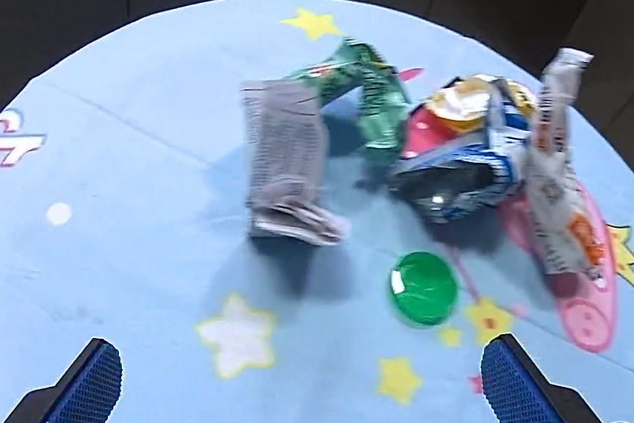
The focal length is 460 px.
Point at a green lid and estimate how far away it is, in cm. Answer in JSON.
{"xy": [424, 288], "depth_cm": 22.7}
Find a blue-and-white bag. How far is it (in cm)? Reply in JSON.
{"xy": [472, 160], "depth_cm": 20.9}
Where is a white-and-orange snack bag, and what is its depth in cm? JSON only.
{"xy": [557, 183], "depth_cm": 22.0}
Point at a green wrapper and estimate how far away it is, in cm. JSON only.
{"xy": [372, 90], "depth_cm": 23.7}
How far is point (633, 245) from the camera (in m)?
0.292
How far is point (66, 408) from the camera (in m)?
0.080
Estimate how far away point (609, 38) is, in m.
1.125
